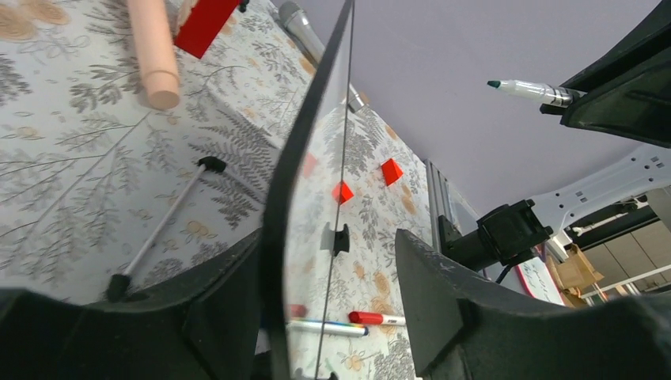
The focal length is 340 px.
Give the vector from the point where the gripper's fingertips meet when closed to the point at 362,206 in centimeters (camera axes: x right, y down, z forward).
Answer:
(3.7, -0.1, 32.6)

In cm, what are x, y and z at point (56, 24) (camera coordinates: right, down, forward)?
(-22.8, -13.7, 27.3)

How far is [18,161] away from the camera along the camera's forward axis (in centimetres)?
20.1

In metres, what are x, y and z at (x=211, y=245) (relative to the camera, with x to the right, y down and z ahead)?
(-0.098, 0.040, 0.265)

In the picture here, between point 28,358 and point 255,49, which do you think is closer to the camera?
point 28,358

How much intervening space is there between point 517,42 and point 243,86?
559 millimetres

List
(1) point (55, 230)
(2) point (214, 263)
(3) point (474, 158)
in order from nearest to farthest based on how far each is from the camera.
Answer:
(2) point (214, 263) → (1) point (55, 230) → (3) point (474, 158)

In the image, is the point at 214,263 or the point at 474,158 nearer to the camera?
the point at 214,263

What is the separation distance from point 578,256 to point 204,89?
3.60 m

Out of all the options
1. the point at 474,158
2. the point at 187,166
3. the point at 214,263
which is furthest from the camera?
the point at 474,158

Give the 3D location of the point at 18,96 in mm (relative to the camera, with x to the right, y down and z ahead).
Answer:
(-209, -63, 221)

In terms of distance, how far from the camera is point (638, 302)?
0.03 m

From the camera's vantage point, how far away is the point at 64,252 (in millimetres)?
192

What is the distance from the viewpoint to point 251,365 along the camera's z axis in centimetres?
11.7

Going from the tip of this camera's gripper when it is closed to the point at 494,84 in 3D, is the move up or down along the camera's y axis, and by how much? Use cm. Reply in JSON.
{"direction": "up", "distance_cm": 7.6}

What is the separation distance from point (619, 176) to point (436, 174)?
1.261 feet

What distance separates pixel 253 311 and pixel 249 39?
19.12 inches

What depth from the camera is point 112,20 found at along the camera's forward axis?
32.2 centimetres

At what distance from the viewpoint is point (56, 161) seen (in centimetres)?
21.6

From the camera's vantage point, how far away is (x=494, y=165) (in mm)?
830

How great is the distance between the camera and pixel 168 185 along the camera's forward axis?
0.873 feet

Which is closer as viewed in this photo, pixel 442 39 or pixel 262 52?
pixel 262 52

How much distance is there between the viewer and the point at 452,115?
2.531ft

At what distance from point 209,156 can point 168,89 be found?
64 millimetres

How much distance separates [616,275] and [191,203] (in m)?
5.06

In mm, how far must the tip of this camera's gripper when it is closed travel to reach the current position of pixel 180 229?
155

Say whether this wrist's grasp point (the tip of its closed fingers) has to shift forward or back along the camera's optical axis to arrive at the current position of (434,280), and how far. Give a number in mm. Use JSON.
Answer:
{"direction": "back", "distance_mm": 58}
